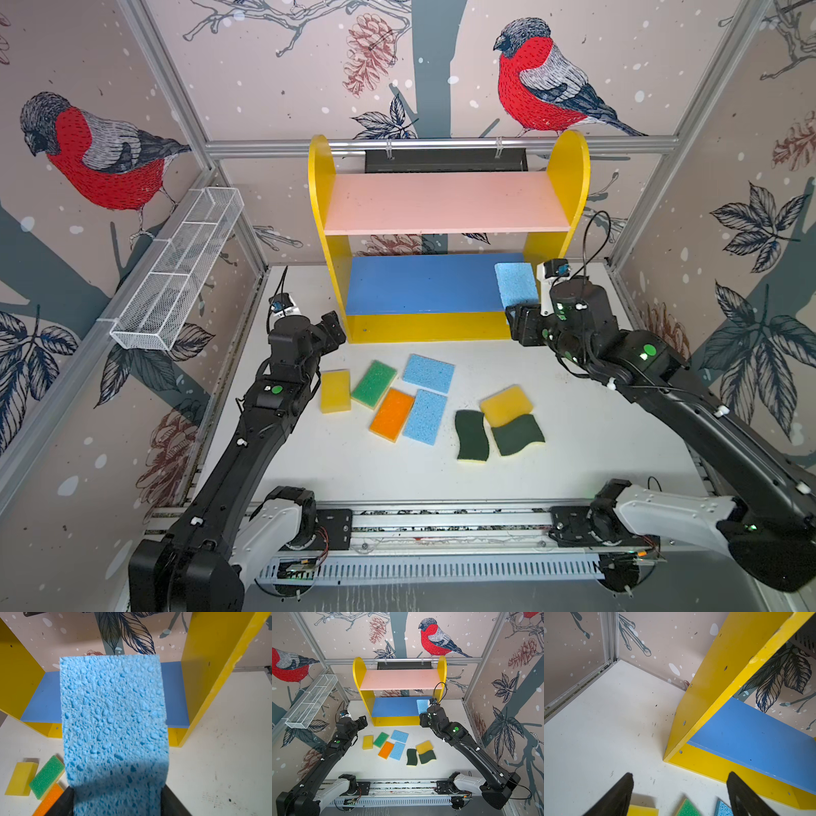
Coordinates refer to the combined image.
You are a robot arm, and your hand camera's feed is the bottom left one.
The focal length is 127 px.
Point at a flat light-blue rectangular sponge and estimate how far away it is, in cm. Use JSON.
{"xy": [113, 722], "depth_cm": 8.1}
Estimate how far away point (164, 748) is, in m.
0.08
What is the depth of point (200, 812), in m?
0.32
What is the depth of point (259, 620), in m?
0.11
